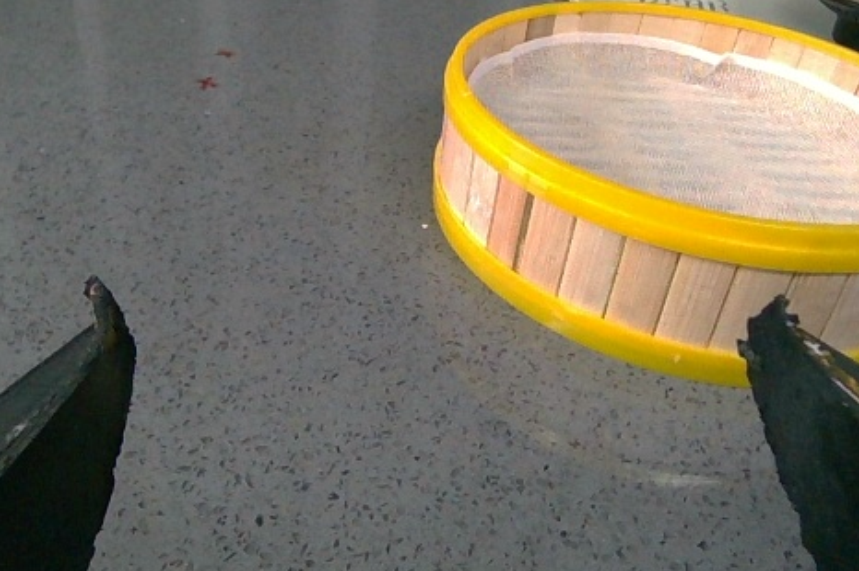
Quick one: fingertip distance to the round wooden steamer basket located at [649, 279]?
About 6.7 inches.
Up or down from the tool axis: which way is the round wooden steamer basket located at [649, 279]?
Down.
